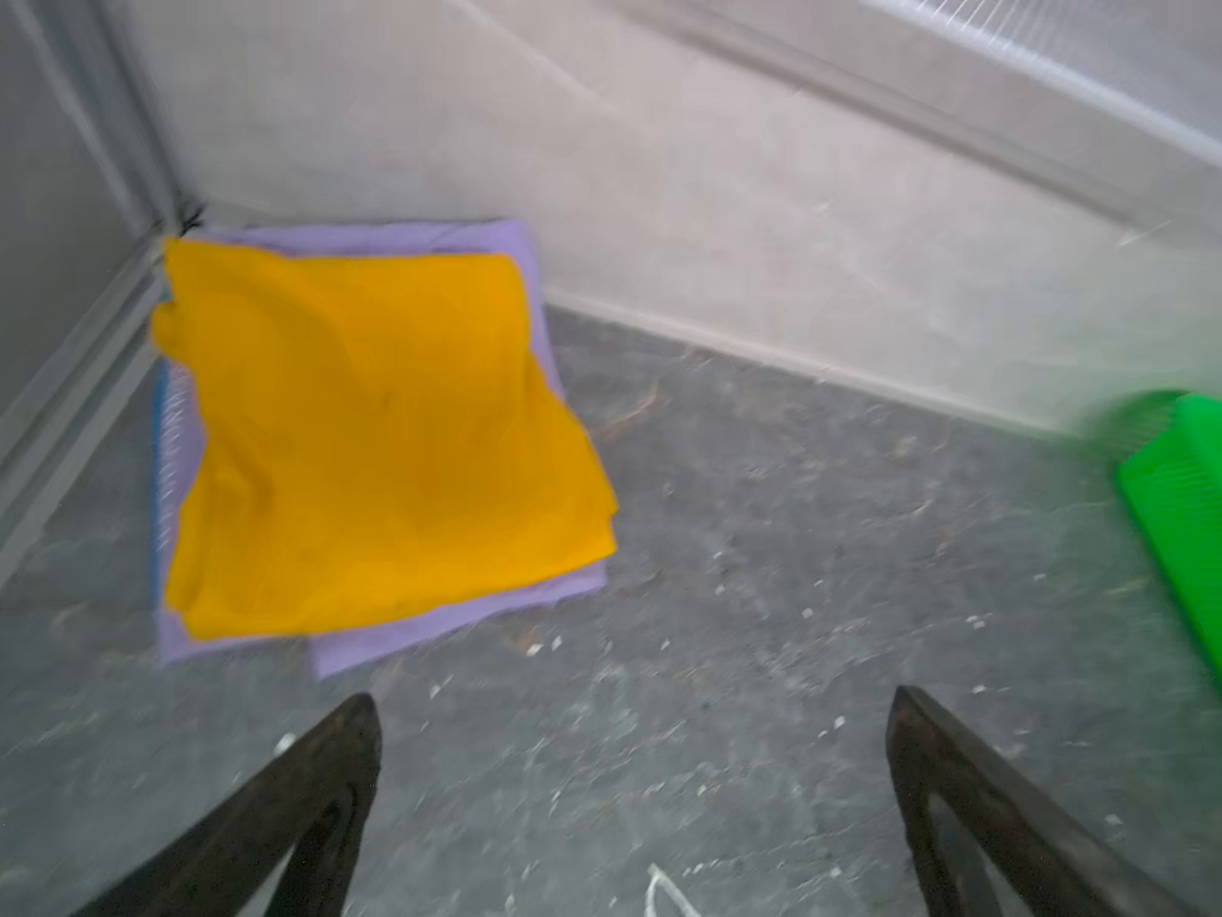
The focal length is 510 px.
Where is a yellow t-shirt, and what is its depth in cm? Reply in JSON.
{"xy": [380, 429], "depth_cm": 28.8}
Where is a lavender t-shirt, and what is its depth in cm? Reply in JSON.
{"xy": [425, 626], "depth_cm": 30.0}
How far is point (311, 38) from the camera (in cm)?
32.0
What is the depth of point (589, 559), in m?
0.32
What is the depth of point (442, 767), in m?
0.28
